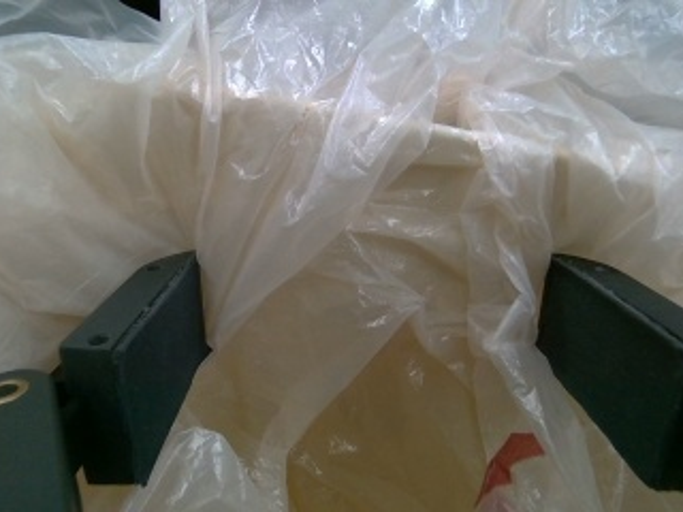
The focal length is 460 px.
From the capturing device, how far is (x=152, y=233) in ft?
0.311

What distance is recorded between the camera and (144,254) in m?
0.094

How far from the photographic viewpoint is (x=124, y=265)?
9.3 cm

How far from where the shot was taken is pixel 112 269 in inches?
3.65
